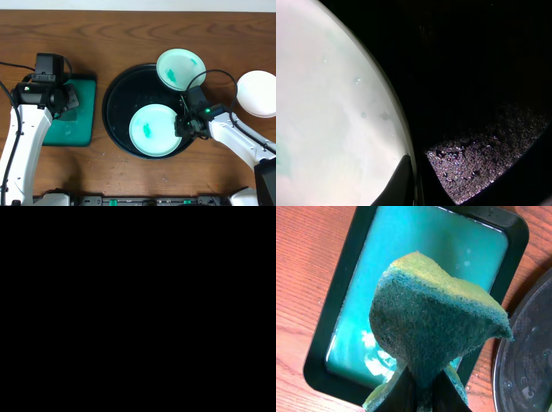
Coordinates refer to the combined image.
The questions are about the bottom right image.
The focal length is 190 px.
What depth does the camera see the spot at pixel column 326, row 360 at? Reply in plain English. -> The z-distance from the camera to the spot at pixel column 326, row 360 is 10.0 inches.
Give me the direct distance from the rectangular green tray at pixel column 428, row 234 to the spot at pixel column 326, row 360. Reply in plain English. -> The distance from the rectangular green tray at pixel column 428, row 234 to the spot at pixel column 326, row 360 is 8.4 inches.
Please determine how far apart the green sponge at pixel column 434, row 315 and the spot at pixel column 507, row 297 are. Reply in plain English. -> Straight-line distance, the green sponge at pixel column 434, row 315 to the spot at pixel column 507, row 297: 8.0 inches.
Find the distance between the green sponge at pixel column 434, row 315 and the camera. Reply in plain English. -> The distance between the lens and the green sponge at pixel column 434, row 315 is 3.0 inches.
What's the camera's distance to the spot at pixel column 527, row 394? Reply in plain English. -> The scene depth at the spot at pixel column 527, row 394 is 9.8 inches.
